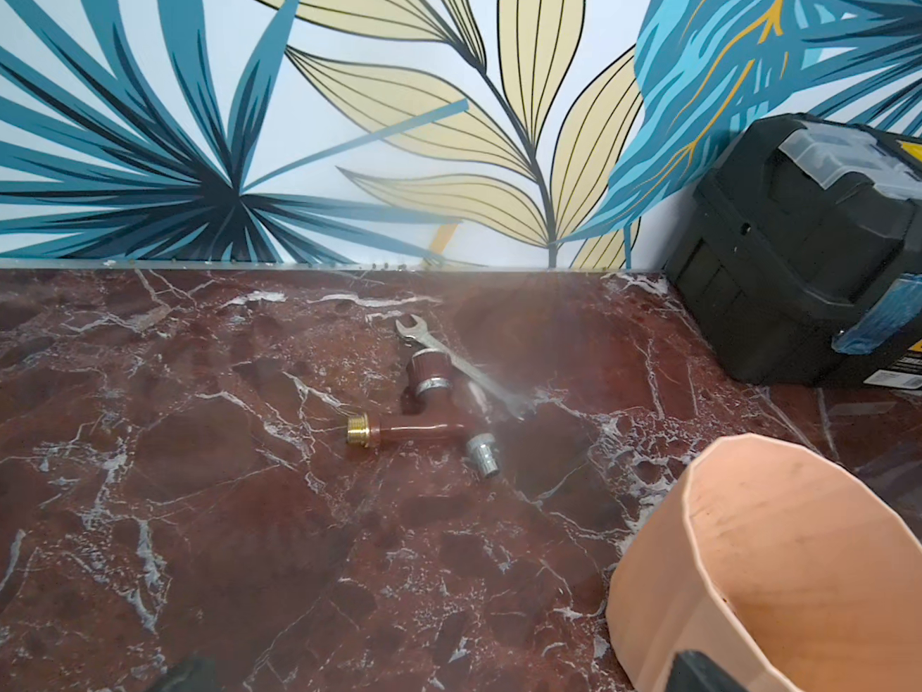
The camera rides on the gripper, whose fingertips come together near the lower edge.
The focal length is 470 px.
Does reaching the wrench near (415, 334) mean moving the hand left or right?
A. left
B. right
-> A
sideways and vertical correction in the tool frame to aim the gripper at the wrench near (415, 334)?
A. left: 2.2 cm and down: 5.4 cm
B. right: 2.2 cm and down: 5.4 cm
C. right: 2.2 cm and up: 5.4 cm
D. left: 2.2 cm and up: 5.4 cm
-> A
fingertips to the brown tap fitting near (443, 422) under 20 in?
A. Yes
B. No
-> A
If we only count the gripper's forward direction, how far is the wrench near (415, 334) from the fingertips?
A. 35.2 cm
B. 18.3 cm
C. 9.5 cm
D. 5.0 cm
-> A
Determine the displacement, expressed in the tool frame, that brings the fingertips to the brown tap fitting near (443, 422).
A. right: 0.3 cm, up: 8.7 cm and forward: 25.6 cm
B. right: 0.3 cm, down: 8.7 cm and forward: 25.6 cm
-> B
